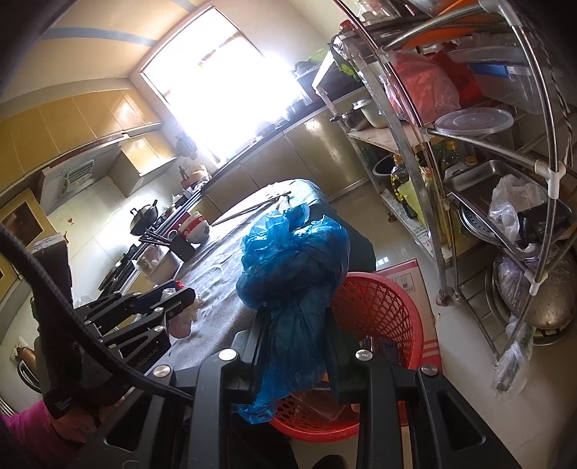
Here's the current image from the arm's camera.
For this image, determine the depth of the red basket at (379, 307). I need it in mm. About 312 millimeters.
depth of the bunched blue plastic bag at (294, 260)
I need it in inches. About 4.3 inches.
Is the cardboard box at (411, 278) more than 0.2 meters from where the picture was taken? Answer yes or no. Yes.
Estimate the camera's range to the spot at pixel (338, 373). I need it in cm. About 7.1 centimeters.
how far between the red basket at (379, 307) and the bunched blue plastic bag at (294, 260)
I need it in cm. About 25.4 centimeters.
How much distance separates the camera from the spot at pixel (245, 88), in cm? About 176.8 centimeters.
